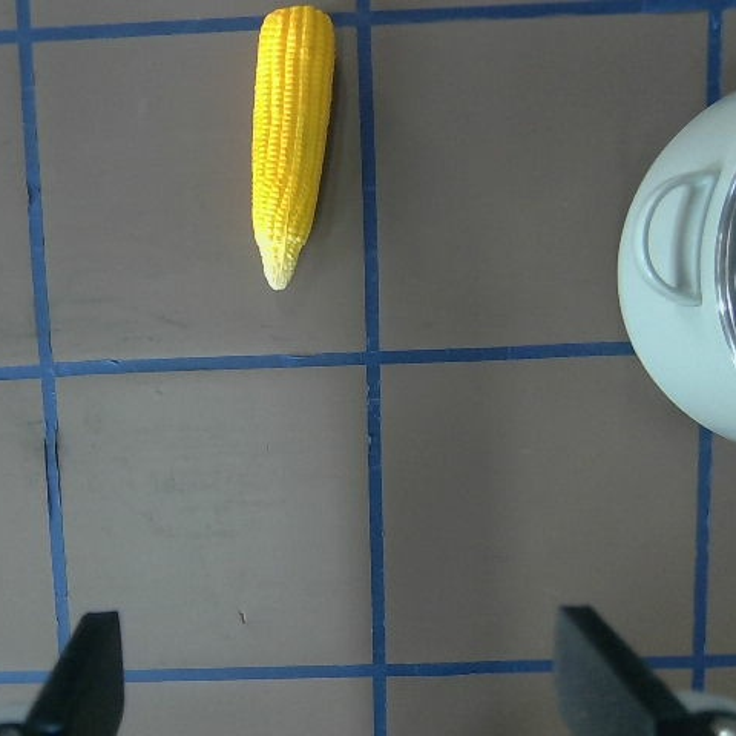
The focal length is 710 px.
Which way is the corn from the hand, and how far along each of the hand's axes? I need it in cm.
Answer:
0.1 left, 17.4 up, 32.0 forward
